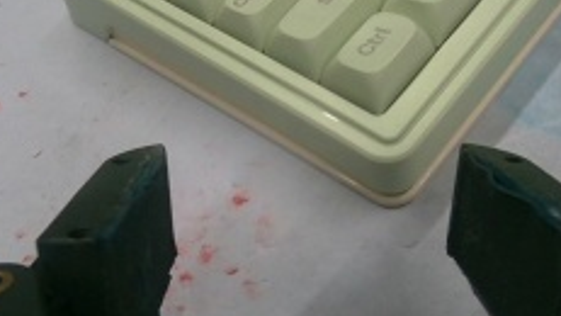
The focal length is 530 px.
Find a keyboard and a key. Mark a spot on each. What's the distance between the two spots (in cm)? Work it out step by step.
Keyboard: pixel (350, 32), depth ≈ 12.8 cm
Key: pixel (380, 61), depth ≈ 11.8 cm
Offset in the image plane ≈ 1.1 cm
Depth offset = 12.8 − 11.8 = 1.0 cm
Distance = √(offset in the image plane² + depth offset²) = √(1.1² + 1.0²) = 1.5 cm
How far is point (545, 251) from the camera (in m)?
0.08
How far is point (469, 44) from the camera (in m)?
0.12
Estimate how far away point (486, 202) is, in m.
0.09
